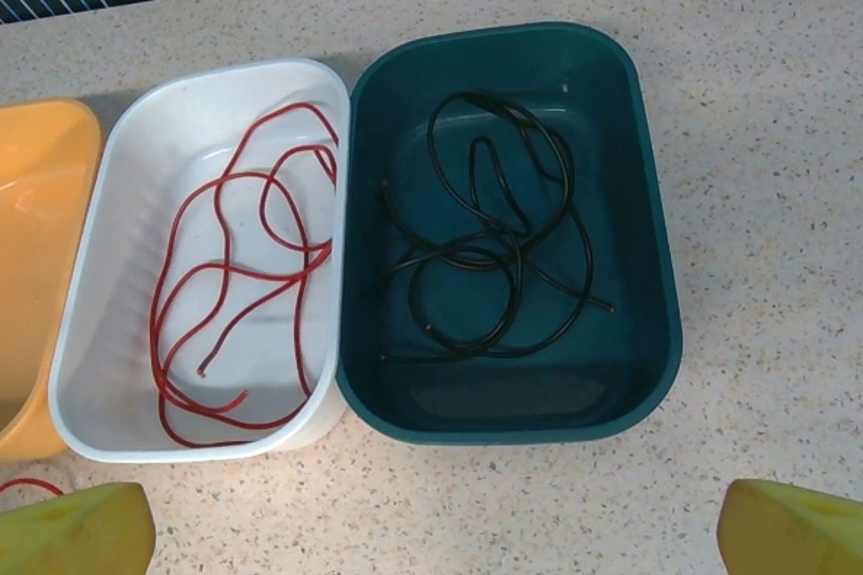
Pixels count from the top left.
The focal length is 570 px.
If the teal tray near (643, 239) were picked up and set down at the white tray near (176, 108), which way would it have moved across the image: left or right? left
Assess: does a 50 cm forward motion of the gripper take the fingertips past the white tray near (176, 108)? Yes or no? Yes
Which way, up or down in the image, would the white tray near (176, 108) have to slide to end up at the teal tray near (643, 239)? down
